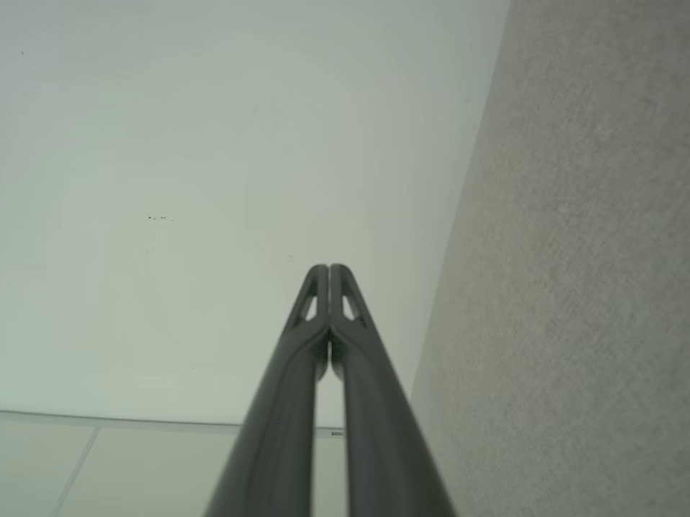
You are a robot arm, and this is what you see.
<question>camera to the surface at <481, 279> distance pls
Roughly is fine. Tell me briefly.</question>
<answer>It's 0.33 m away.</answer>
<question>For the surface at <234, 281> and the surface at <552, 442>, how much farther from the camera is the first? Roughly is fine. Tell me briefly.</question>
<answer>It's 0.52 m deeper.</answer>
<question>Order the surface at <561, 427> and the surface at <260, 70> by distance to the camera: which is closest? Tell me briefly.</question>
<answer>It looks like the surface at <561, 427> is nearer.</answer>
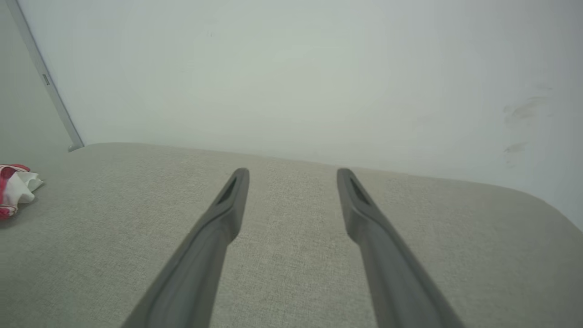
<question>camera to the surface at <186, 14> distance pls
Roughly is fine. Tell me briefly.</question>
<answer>It's 0.55 m away.</answer>
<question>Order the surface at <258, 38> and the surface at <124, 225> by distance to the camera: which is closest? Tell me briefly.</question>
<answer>It looks like the surface at <124, 225> is nearer.</answer>
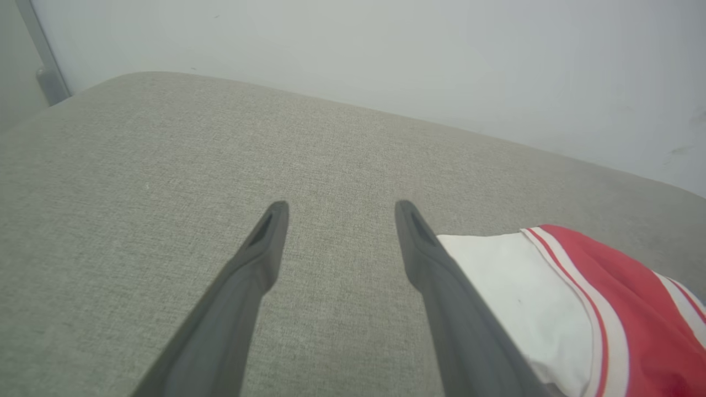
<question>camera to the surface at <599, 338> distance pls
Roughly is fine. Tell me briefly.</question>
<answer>It's 0.18 m away.</answer>
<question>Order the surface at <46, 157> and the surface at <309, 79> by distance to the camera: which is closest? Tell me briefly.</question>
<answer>It looks like the surface at <46, 157> is nearer.</answer>
